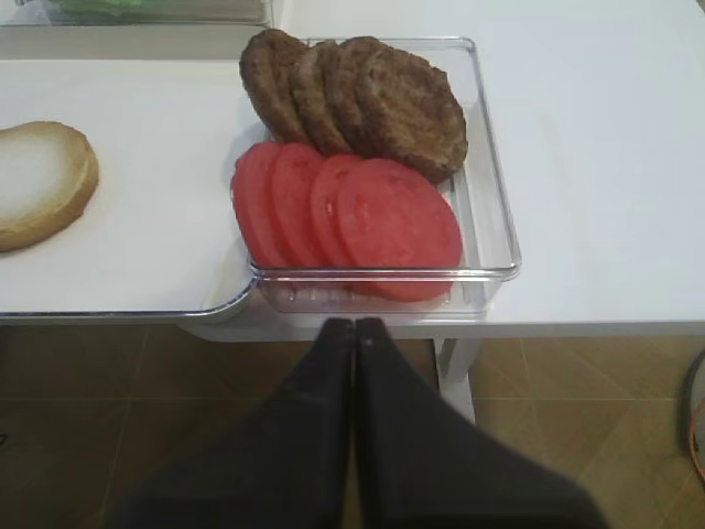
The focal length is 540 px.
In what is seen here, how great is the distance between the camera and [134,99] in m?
0.399

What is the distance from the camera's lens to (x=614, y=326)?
297mm

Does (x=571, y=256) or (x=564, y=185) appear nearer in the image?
(x=571, y=256)

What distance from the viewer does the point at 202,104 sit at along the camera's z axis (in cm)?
39.6

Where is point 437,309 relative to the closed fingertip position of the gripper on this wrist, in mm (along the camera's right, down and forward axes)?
(46, 8, 172)

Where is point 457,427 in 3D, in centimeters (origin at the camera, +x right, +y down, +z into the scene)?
(1.4, 2.4, 7.4)

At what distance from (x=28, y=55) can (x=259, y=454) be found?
1.544ft

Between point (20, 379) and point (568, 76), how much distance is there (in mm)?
1151

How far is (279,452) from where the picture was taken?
0.213 ft

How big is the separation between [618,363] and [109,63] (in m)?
1.042

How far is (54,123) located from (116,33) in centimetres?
10.3

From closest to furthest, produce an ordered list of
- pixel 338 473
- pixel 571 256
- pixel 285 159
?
pixel 338 473 < pixel 285 159 < pixel 571 256

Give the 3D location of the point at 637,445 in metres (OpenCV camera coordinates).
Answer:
(0.513, 0.360, 0.987)

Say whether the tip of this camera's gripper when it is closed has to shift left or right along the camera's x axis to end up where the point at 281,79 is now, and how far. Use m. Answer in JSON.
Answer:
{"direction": "left", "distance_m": 0.043}

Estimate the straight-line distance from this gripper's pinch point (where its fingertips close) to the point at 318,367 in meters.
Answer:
0.031

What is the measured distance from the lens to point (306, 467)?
60 millimetres

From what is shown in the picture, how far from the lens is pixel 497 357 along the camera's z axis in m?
1.091

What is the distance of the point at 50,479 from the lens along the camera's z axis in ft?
3.237

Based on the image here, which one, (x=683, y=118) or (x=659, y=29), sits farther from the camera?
(x=659, y=29)

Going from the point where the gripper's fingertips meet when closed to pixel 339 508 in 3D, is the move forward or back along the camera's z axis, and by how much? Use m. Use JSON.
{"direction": "back", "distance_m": 0.066}

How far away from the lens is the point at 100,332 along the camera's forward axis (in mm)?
1149

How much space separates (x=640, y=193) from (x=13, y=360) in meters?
1.205

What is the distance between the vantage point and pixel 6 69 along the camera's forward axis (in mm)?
419

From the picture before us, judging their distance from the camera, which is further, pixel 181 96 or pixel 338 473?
pixel 181 96

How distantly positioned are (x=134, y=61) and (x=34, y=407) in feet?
2.973

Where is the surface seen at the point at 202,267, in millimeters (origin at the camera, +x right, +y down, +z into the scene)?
(-88, 11, 311)

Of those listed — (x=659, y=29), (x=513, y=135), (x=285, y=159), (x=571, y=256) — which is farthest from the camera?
(x=659, y=29)
